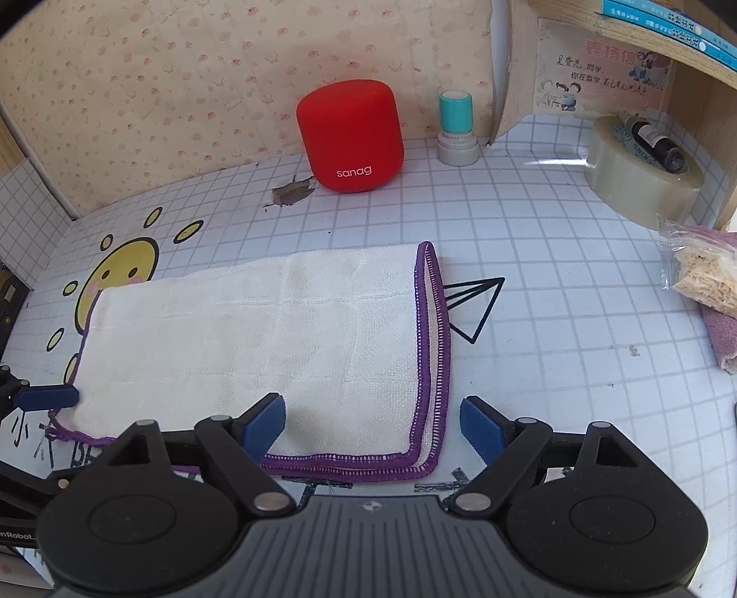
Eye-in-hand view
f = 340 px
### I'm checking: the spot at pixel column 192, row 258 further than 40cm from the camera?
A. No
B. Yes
A.

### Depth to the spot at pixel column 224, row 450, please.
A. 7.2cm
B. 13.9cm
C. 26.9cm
A.

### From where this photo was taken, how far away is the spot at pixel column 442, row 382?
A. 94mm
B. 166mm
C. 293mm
B.

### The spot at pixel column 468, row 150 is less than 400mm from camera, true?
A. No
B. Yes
B.

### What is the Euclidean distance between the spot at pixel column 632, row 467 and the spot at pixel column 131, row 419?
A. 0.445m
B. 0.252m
B.

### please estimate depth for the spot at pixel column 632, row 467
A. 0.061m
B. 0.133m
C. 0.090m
A.

